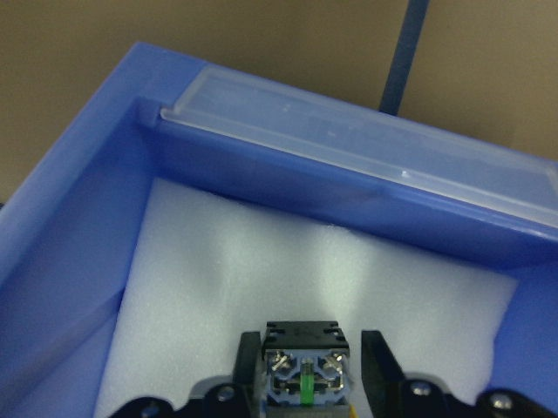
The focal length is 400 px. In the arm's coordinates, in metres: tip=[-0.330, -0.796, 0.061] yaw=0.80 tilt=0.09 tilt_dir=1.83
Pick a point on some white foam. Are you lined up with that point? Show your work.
White foam: at (221, 266)
Spot straight below the gripper: (310, 355)
Error right in the image ≈ -0.037 m
Error up in the image ≈ 0.034 m
Image right, in the arm's axes = (cos(yaw), sin(yaw)) = (cos(0.80), sin(0.80)) = (0.697, 0.717)
Image up, in the arm's axes = (-sin(yaw), cos(yaw)) = (-0.717, 0.697)
Move = error right × image right + error up × image up = -0.037 × (0.697, 0.717) + 0.034 × (-0.717, 0.697) = (-0.050, -0.003) m
New position = tip + move = (-0.330, -0.796) + (-0.050, -0.003) = (-0.380, -0.799) m
Distance to move = √((-0.050)² + (-0.003)²) = 0.050 m
Lined up (within 0.02 m)? 0.050 ≥ 0.02, so no
